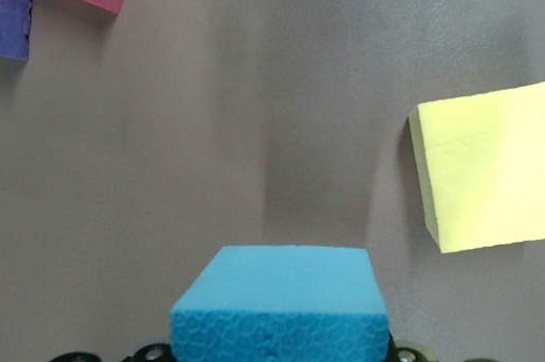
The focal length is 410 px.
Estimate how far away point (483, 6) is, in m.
0.215
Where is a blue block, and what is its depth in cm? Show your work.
Location: (279, 330)
Opposite edges: (172, 335), (389, 335)
Apparent size = 389 - 172 = 217 px
Real size ≈ 5.8 cm
Depth = focal length · real size / apparent size = 410 · 5.8 / 217 = 11.0 cm
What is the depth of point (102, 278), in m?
0.268
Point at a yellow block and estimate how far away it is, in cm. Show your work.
Location: (498, 157)
Opposite edges: (488, 94), (512, 241)
Apparent size = √((512 - 488)² + (241 - 94)²) = 149 px
Real size ≈ 6.2 cm
Depth = focal length · real size / apparent size = 410 · 6.2 / 149 = 17.1 cm
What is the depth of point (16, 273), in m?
0.278
